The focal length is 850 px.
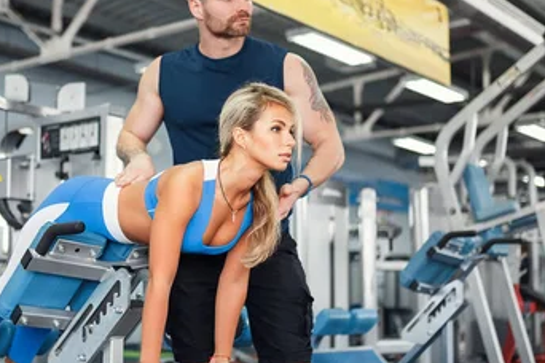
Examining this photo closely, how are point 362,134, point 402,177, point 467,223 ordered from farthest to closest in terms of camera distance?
1. point 402,177
2. point 362,134
3. point 467,223

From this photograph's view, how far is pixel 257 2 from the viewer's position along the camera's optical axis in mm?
4506

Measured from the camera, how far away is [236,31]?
2344 millimetres

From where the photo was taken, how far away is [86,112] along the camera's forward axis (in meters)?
4.10

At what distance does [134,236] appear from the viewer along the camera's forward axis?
7.32ft

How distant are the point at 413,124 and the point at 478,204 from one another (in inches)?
406

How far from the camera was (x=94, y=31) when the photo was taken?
9.47 metres

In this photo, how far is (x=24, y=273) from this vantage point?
223 cm

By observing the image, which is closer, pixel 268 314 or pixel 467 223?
pixel 268 314

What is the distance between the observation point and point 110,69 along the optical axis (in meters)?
10.3

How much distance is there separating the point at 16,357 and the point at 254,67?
3.62 ft

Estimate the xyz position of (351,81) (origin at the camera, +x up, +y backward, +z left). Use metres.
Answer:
(1.25, -10.86, -0.98)

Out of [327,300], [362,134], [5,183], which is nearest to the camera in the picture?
[5,183]

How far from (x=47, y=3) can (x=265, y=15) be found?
222cm

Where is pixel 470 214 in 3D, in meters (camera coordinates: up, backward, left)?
(-0.21, -5.52, -1.26)

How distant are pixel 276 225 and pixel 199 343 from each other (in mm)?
387

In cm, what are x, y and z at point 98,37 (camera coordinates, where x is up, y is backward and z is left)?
(164, -961, 198)

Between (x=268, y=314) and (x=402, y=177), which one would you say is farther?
(x=402, y=177)

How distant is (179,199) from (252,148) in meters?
0.22

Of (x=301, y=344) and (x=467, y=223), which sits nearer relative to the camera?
(x=301, y=344)

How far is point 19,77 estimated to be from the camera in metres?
4.38

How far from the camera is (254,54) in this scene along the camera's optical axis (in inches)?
95.4

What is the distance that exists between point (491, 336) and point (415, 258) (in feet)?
3.51
